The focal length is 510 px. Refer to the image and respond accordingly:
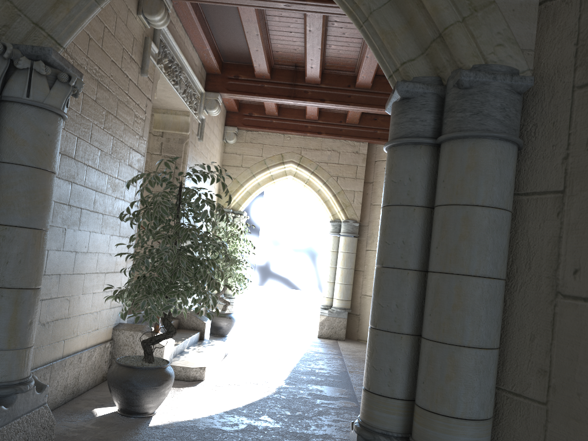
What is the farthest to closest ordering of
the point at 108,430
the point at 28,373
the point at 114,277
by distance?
the point at 114,277 → the point at 108,430 → the point at 28,373

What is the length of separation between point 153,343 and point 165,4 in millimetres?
2487

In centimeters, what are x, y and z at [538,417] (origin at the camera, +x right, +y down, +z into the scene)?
(78, 63, 161)

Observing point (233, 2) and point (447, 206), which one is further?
point (233, 2)

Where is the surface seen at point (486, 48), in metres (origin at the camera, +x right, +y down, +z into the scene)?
(0.65, -0.58, 1.77)

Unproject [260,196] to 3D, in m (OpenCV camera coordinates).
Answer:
(-0.63, -0.44, 9.50)

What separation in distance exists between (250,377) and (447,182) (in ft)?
10.5

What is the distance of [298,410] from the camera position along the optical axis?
359cm

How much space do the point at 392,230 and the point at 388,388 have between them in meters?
0.58

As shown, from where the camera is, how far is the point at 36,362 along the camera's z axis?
2.80m

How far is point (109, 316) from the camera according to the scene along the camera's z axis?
3.81m

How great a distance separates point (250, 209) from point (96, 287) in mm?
6014

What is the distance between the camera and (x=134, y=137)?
3992 mm

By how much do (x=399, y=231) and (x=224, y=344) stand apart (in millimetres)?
3790

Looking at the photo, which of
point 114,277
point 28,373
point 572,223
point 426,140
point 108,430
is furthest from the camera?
point 114,277

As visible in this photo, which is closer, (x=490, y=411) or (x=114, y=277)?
(x=490, y=411)

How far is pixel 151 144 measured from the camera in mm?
5571

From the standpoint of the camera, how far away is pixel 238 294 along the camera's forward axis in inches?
247

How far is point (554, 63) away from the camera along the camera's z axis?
1.76m

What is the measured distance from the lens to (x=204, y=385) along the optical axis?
157 inches

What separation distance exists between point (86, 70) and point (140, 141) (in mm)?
1065

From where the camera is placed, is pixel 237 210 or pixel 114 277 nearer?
pixel 114 277

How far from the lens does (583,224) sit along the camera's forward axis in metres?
1.58
